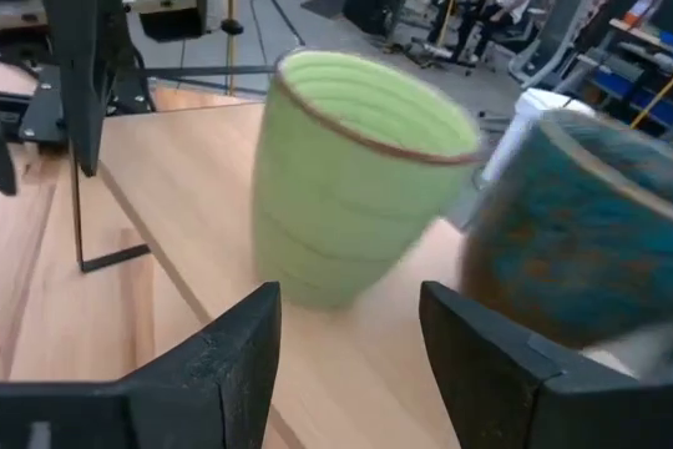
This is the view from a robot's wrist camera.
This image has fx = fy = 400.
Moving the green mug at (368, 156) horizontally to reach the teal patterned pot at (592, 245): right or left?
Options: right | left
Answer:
right
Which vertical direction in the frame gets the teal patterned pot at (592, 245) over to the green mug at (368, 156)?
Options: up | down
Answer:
up
